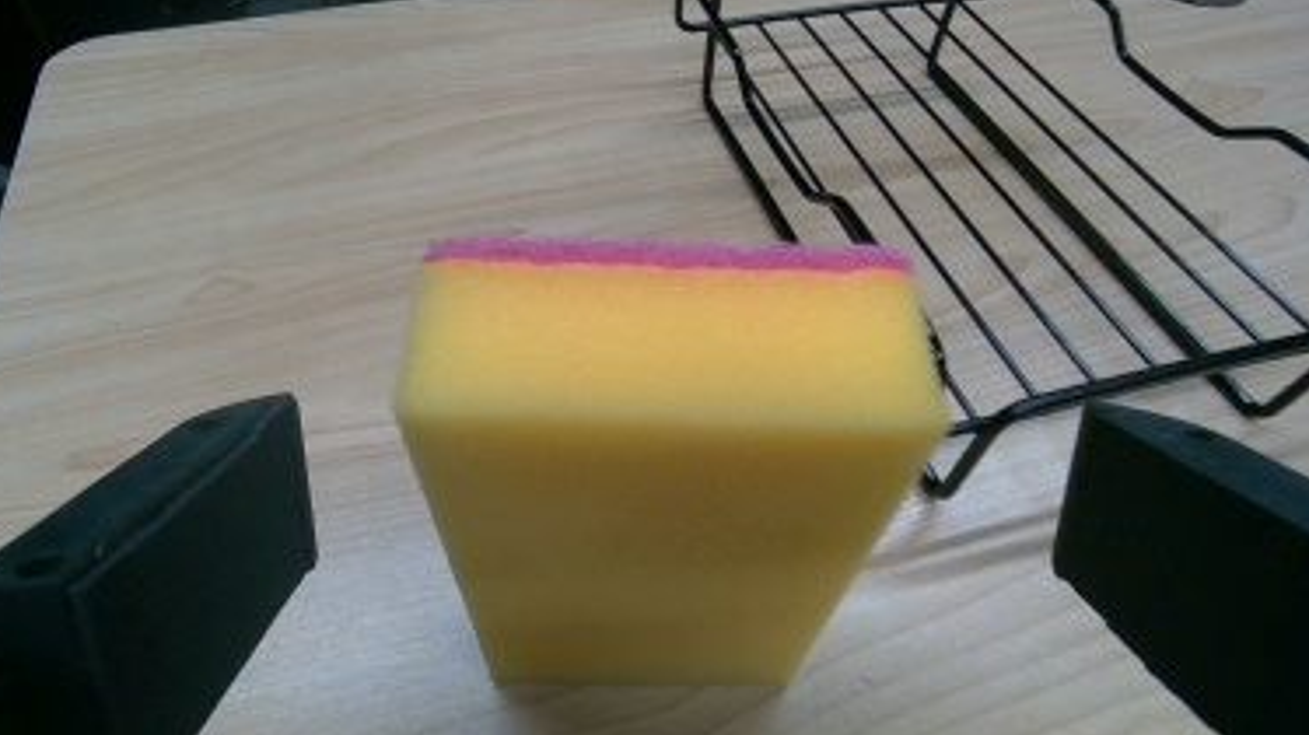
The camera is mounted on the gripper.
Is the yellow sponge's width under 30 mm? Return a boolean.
False
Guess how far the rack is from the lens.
About 281 mm.
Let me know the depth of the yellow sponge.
About 103 mm.
